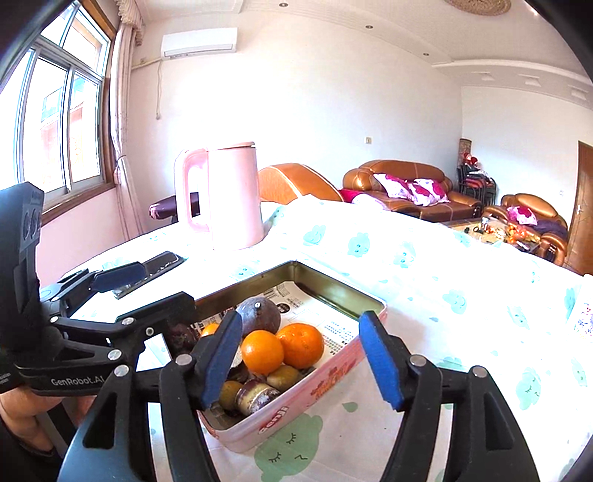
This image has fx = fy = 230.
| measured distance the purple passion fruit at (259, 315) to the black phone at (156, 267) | 27.8 cm |
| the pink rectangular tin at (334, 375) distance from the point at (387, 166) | 296.7 cm |
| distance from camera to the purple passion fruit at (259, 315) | 21.1 cm |
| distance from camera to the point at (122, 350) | 7.2 cm |
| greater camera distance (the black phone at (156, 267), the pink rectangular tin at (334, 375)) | The black phone |
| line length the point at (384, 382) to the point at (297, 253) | 34.4 cm |
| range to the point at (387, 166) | 262.8 cm |
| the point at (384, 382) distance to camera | 7.4 cm |
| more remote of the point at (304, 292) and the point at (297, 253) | The point at (297, 253) |
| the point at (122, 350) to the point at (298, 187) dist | 133.3 cm |
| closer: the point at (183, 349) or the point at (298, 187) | The point at (183, 349) |
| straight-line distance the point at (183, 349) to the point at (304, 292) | 17.9 cm |
